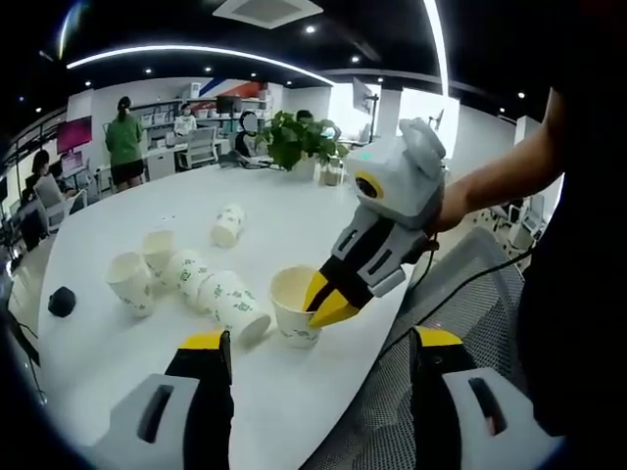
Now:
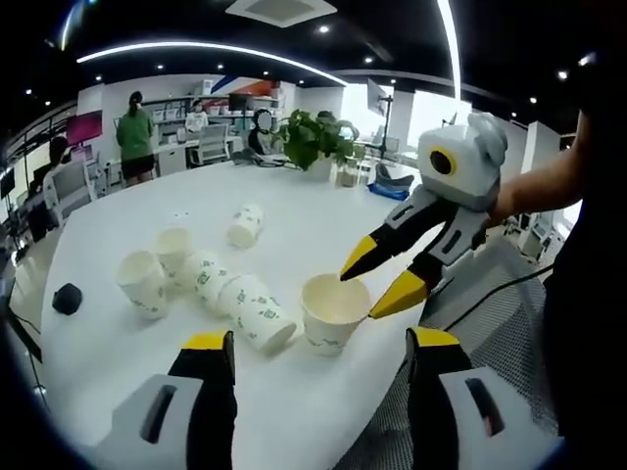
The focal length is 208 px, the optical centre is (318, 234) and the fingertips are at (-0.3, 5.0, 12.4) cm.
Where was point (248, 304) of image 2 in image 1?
[224, 297]
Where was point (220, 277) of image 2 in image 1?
[200, 274]
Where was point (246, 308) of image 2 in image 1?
[222, 301]
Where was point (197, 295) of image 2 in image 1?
[180, 291]
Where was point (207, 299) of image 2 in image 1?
[188, 295]
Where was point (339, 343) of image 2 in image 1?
[309, 334]
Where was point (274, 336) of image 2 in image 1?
[247, 327]
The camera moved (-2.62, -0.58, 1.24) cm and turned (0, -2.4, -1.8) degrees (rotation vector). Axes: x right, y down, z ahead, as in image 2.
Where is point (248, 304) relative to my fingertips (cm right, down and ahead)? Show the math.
In image 1: (224, 297)
Lens distortion: too large to triangulate
Estimated depth ≈ 21.1 cm
Right of the camera ≈ -7.7 cm
Down from the camera ≈ 7.6 cm
Offset = (right, down, depth) - fingertips = (-7.7, 7.6, 21.1) - (-0.3, 5.0, 12.4) = (-7.4, 2.6, 8.7) cm
Between the fingers? no
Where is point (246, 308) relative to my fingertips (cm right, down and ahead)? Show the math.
In image 1: (222, 301)
Lens distortion: too large to triangulate
Estimated depth ≈ 20.8 cm
Right of the camera ≈ -7.9 cm
Down from the camera ≈ 8.0 cm
Offset = (right, down, depth) - fingertips = (-7.9, 8.0, 20.8) - (-0.3, 5.0, 12.4) = (-7.6, 3.0, 8.4) cm
Between the fingers? no
